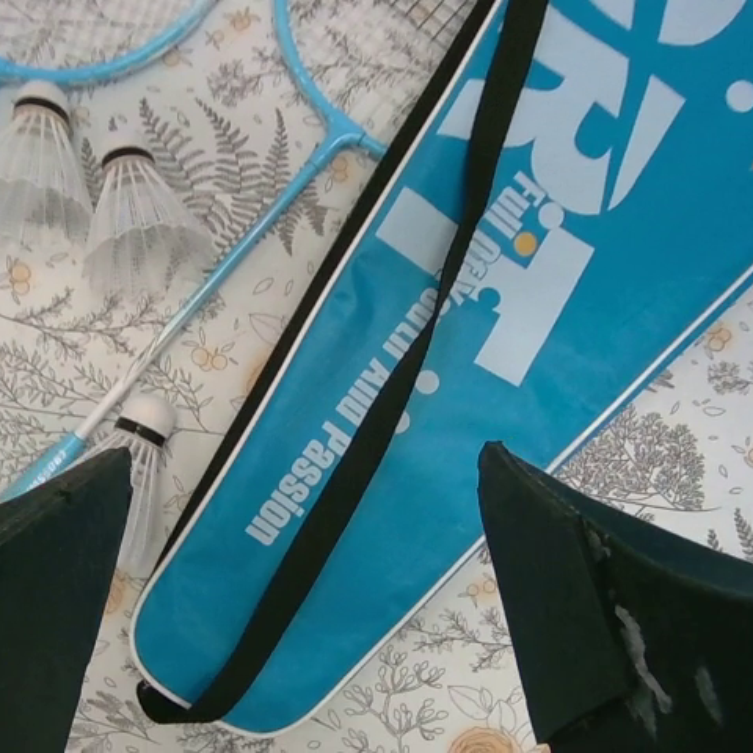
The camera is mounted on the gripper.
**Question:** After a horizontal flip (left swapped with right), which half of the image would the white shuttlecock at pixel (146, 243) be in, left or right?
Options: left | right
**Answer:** right

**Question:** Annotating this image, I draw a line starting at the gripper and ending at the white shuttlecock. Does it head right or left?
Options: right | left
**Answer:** left

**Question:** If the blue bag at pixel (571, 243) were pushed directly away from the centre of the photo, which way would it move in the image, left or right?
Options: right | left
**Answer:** right

